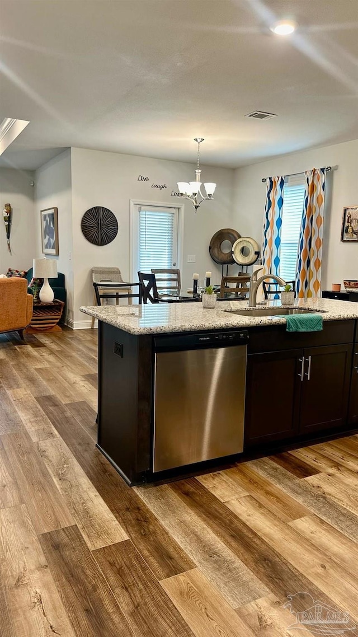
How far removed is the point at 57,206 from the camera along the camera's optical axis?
7.68 metres

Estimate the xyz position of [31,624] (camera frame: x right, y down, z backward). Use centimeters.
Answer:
(-51, 107, -151)

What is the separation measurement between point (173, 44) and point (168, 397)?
8.49 feet

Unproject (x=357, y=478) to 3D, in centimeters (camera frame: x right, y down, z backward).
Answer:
(105, 94, -256)

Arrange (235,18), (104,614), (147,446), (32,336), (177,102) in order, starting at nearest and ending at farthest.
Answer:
(104,614) < (147,446) < (235,18) < (177,102) < (32,336)

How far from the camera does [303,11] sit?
276 centimetres

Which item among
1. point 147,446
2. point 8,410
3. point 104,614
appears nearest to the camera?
point 104,614

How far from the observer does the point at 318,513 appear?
2.21 metres

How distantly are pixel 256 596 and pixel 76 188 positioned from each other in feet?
20.6

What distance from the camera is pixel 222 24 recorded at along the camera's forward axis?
293 cm

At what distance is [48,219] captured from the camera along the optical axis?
8.14 meters

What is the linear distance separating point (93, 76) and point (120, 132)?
1877 mm

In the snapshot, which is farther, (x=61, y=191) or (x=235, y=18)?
(x=61, y=191)

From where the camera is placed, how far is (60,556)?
1.86 m

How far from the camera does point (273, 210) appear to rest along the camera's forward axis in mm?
7105

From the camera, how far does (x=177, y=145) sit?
6.32 meters

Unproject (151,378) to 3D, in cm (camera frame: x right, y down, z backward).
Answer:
(-15, 32, -233)

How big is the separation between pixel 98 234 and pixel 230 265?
106 inches

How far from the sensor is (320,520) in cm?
215

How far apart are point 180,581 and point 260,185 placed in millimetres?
6895

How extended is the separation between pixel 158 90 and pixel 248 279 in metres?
2.33

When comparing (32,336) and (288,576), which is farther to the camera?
(32,336)

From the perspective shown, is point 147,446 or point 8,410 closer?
point 147,446
